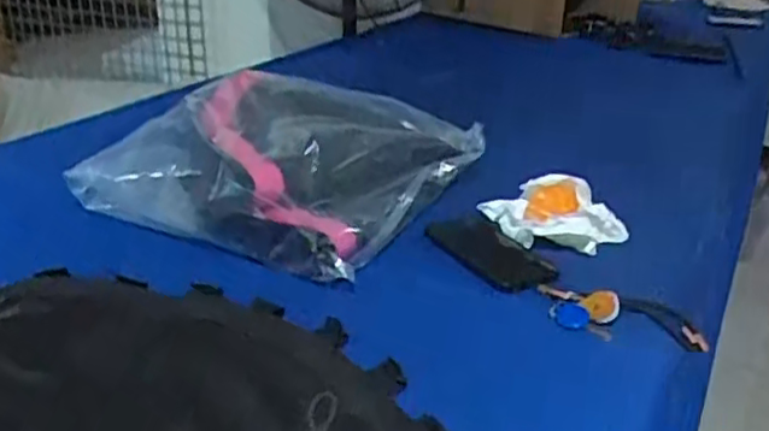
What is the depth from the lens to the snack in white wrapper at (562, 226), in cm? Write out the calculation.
Edge pixels: (476, 207), (625, 225)
Actual span parallel to the image plane ≈ 17.3 cm
Span in the image = √((625 − 476)² + (225 − 207)²) = 150 px
Focal length ≈ 770 px
Distance from the camera = focal length × actual span / span in the image = 770 × 17.3 / 150 = 88.8 cm
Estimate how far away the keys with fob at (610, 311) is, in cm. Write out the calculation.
Edge pixels: (538, 290), (703, 335)
Actual span parallel to the image plane ≈ 16.4 cm
Span in the image = √((703 − 538)² + (335 − 290)²) = 171 px
Distance from the camera = focal length × actual span / span in the image = 770 × 16.4 / 171 = 73.8 cm
